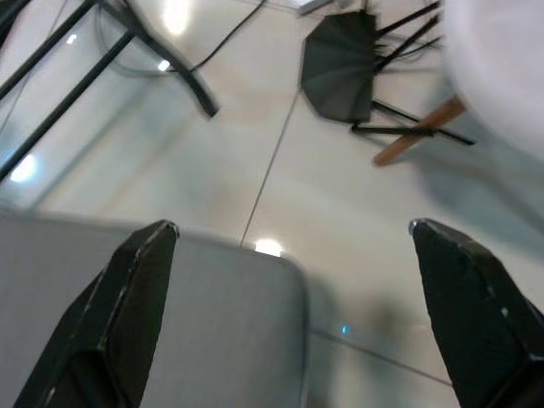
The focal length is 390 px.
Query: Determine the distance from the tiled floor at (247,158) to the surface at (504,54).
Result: Roughly 531 mm.
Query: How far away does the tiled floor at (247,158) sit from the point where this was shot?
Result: Depth: 814 mm.
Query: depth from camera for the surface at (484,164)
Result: I'd estimate 769 mm.
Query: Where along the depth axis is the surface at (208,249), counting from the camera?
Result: That's 385 mm.
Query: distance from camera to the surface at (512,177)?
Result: Around 754 mm.
